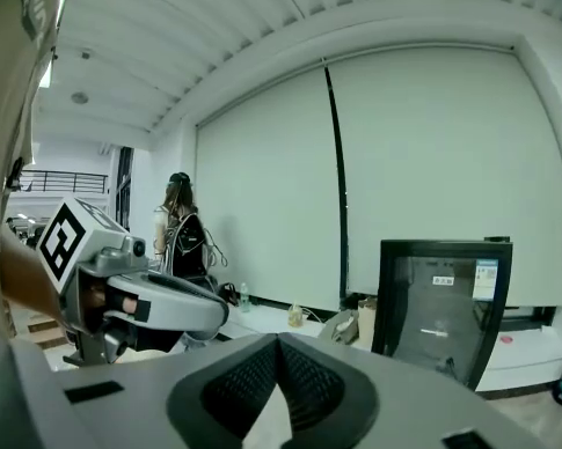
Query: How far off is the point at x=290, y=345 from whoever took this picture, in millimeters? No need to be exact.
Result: roughly 84 mm
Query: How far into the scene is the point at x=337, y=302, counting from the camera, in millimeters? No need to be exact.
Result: roughly 1120 mm
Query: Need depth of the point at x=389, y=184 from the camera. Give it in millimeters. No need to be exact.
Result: roughly 1022 mm
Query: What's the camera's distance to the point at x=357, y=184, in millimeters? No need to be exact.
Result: roughly 1132 mm
